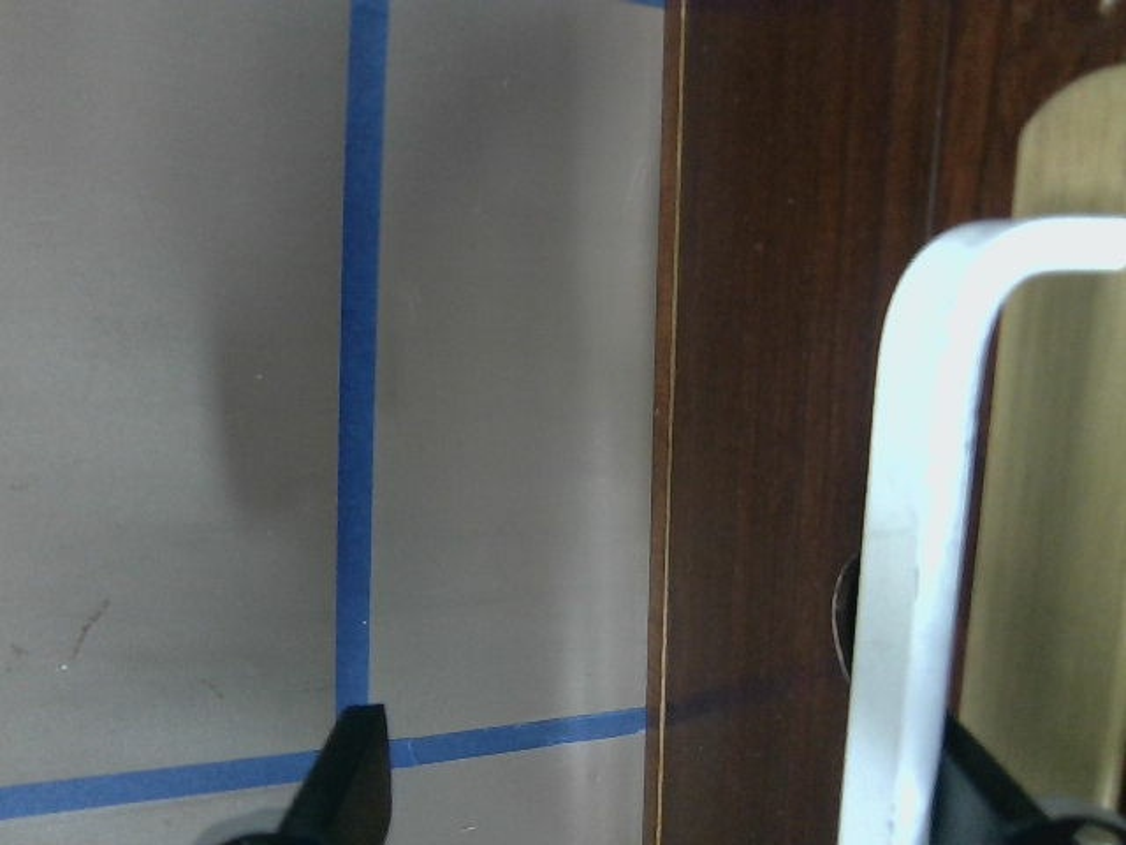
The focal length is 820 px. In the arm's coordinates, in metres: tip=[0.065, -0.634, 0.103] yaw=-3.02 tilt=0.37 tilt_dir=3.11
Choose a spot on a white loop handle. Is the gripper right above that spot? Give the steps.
White loop handle: at (913, 527)
Where the gripper would land: (489, 558)
Error right in the image ≈ 0.030 m
Error up in the image ≈ 0.046 m
Image right, in the arm's axes = (cos(yaw), sin(yaw)) = (cos(-3.02), sin(-3.02)) = (-0.993, -0.121)
Image up, in the arm's axes = (-sin(yaw), cos(yaw)) = (0.121, -0.993)
Move = error right × image right + error up × image up = 0.030 × (-0.993, -0.121) + 0.046 × (0.121, -0.993) = (-0.024, -0.049) m
New position = tip + move = (0.065, -0.634) + (-0.024, -0.049) = (0.041, -0.683) m
Distance to move = √((-0.024)² + (-0.049)²) = 0.055 m
Lined up (within 0.02 m)? 0.055 ≥ 0.02, so no
